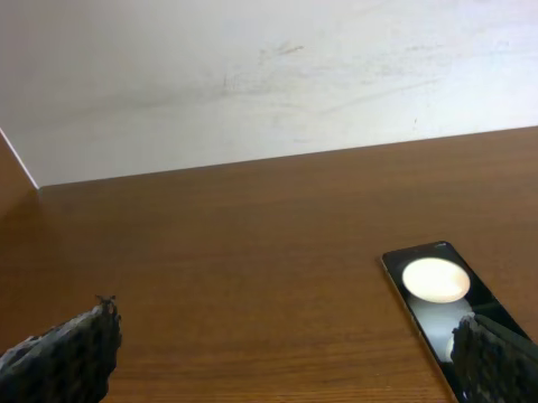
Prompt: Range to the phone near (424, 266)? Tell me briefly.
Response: The depth of the phone near (424, 266) is 34.6 cm.

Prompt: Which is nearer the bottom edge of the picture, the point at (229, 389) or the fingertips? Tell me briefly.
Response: The point at (229, 389) is nearer the bottom of the picture than the fingertips.

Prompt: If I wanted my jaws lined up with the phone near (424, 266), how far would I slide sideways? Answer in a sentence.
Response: The lateral move that lines the hand up with the phone near (424, 266) is 12.4 cm to the right.

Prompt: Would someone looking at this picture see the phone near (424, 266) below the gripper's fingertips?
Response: No.

